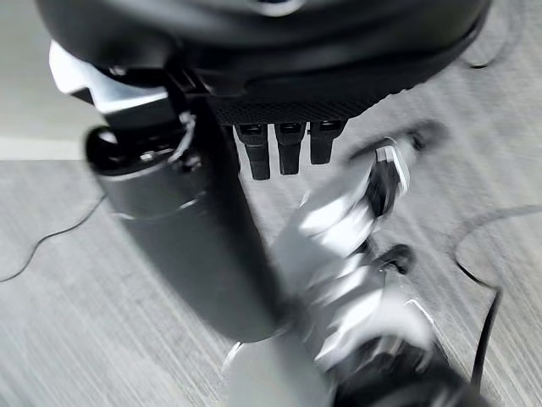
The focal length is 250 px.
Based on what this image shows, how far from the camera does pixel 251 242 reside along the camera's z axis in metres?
0.080

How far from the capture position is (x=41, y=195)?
90.1 centimetres

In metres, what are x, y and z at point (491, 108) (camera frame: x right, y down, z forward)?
(0.479, -0.220, 0.557)

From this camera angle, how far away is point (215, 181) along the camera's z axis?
0.212 feet

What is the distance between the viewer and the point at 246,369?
15.9 cm

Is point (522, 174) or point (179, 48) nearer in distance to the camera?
point (179, 48)

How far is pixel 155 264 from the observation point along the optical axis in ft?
0.243

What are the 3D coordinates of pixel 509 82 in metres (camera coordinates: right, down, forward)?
(0.507, -0.270, 0.543)

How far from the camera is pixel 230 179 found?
2.73 inches

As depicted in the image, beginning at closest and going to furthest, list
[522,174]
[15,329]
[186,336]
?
[522,174] → [186,336] → [15,329]

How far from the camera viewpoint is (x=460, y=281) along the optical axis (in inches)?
24.56

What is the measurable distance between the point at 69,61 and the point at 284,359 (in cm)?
16.1

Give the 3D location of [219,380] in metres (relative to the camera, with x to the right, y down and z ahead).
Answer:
(-0.167, 0.556, 0.837)

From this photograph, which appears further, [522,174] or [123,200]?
[522,174]

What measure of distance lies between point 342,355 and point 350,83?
16.0 cm

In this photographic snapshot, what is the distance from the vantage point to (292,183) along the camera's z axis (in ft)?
2.228

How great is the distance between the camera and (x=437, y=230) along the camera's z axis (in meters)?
0.618

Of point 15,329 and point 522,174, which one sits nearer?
point 522,174

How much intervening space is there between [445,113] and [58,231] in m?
1.222

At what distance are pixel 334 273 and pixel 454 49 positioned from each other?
17.6 centimetres

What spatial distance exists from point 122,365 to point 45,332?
0.366 m

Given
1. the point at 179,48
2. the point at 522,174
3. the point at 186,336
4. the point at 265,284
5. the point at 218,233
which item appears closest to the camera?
the point at 179,48

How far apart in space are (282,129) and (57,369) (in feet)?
4.644
